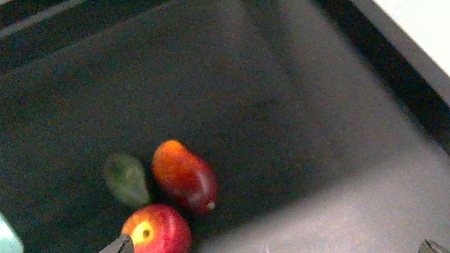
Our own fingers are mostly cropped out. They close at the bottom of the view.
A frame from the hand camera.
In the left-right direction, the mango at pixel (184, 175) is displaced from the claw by 8.5 centimetres to the left.
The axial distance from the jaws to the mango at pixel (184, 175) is 29.0 centimetres.
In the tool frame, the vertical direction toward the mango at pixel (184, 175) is down.
